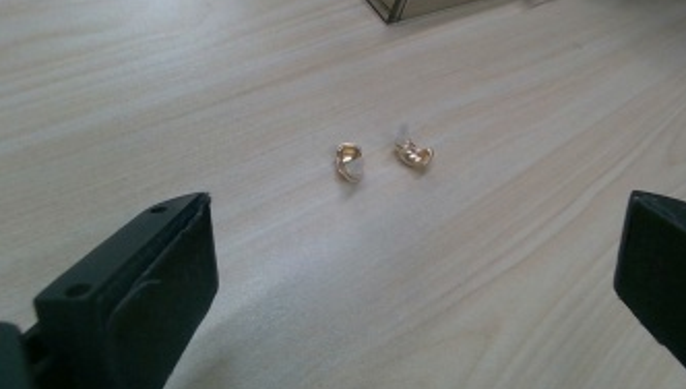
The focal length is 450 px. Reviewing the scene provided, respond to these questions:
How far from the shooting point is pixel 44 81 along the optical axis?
15.9cm

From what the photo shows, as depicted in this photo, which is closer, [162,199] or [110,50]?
[162,199]

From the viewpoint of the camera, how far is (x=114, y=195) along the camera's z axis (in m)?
0.143

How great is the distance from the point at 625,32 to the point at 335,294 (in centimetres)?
25.7

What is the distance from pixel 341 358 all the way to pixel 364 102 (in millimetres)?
102

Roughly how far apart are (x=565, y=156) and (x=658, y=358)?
0.087 metres

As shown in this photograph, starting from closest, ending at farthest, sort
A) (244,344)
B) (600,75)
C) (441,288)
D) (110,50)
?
(244,344) → (441,288) → (110,50) → (600,75)

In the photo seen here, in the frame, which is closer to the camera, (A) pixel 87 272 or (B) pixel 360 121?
(A) pixel 87 272

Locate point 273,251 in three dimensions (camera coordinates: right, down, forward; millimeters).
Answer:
(-22, 18, 144)

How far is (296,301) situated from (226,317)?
21mm

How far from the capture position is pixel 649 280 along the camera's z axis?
83 mm

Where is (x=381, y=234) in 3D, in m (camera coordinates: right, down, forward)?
(0.013, 0.014, 0.155)

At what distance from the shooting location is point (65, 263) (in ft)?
0.425

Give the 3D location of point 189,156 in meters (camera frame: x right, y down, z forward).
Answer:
(-0.052, -0.013, 0.155)

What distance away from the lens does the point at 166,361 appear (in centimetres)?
7.5

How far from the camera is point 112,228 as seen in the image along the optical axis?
0.137 metres

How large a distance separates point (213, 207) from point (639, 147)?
19.9 centimetres

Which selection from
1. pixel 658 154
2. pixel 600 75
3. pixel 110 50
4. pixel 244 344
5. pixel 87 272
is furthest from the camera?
pixel 600 75

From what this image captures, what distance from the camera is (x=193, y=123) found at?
0.532ft

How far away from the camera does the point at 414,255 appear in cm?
15.3

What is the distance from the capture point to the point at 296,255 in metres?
0.144

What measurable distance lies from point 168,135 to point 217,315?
0.066 m

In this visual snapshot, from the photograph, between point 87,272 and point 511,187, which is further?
point 511,187
